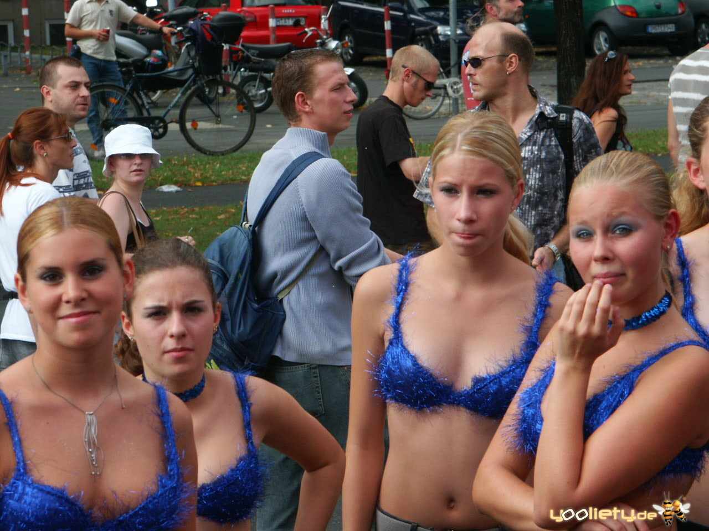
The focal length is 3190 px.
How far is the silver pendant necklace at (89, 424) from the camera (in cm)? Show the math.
Edge pixels: (34, 356), (99, 475)
Physical span ≈ 20.5 cm
Span in pixels = sqrt((99 - 34)^2 + (475 - 356)^2) = 136 px
Distance from the camera = focal length * physical span / span in pixels = 3190 * 20.5 / 136 = 480.8 cm
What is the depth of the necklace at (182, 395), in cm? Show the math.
Edge pixels: (142, 380), (205, 382)
Physical span ≈ 10.6 cm
Span in pixels = sqrt((205 - 142)^2 + (382 - 380)^2) = 63 px
Distance from the camera = focal length * physical span / span in pixels = 3190 * 10.6 / 63 = 536.7 cm
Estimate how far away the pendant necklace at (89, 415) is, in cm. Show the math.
Edge pixels: (34, 356), (99, 475)
Physical span ≈ 20.5 cm
Span in pixels = sqrt((99 - 34)^2 + (475 - 356)^2) = 136 px
Distance from the camera = focal length * physical span / span in pixels = 3190 * 20.5 / 136 = 480.8 cm
